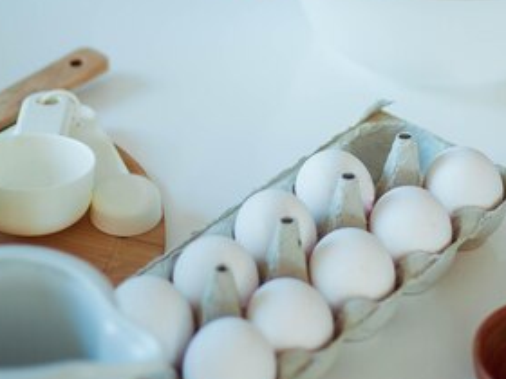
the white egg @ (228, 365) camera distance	0.983 metres.
